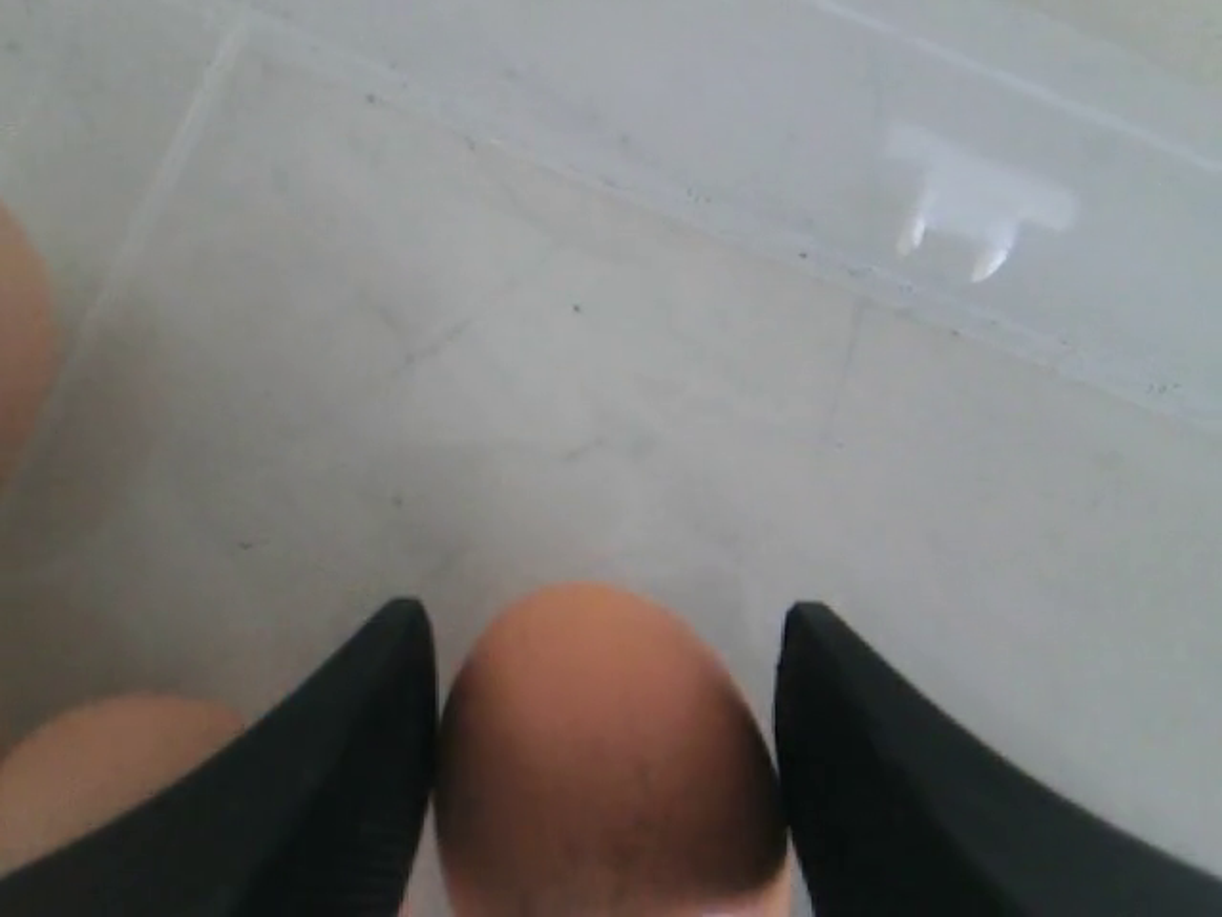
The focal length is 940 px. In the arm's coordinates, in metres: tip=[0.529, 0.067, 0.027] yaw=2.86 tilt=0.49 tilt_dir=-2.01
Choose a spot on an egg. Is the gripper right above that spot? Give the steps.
Egg: pixel (606, 755)
Going straight down, the gripper lands at: (603, 670)
Gap right in the image: about -0.001 m
Gap up in the image: about -0.007 m
Image right, in the arm's axes = (cos(yaw), sin(yaw)) = (cos(2.86), sin(2.86)) = (-0.961, 0.278)
Image up, in the arm's axes = (-sin(yaw), cos(yaw)) = (-0.278, -0.961)
Move = gap right * image right + gap up * image up = -0.001 * (-0.961, 0.278) + (-0.007) * (-0.278, -0.961) = (0.003, 0.006) m
New position = tip + move = (0.529, 0.067) + (0.003, 0.006) = (0.532, 0.073) m
Length of the move = sqrt(0.003^2 + 0.006^2) = 0.007 m
Lined up (within 0.02 m)? 0.007 < 0.02, so yes
